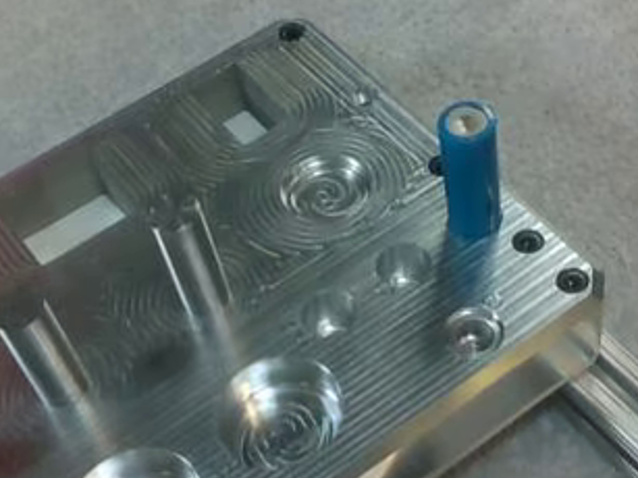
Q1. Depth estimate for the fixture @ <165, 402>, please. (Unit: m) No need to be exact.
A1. 0.40 meters

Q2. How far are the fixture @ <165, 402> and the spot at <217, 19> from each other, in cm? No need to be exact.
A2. 25 centimeters

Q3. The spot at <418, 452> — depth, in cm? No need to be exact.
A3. 39 centimeters

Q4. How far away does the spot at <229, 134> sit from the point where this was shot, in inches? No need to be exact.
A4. 19 inches

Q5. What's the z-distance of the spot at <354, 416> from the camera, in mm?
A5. 385 millimeters

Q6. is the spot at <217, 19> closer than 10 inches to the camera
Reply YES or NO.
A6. NO

